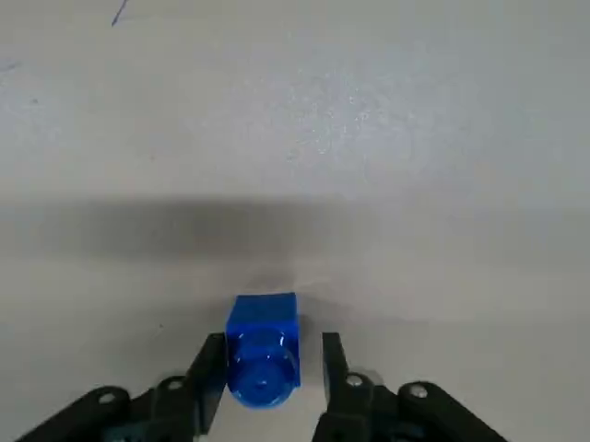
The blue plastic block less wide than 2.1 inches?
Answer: Yes.
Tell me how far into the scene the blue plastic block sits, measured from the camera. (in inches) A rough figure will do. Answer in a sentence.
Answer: Seen from the camera, the blue plastic block lies at a depth of 6 inches.
